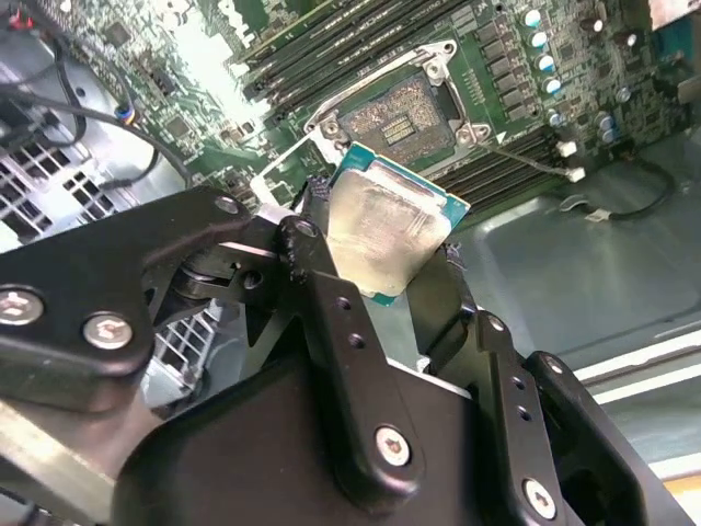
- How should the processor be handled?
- Hold it gently by its edges and avoid touching the contacts on its underside.
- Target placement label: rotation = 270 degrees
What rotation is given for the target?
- 270 degrees
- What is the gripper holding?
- It is holding a square chip with a silver metal top and a green edge.
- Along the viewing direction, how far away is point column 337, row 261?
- 15.4 cm
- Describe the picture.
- A black robotic gripper holds a computer processor near an open socket on a green circuit board inside a metal case.
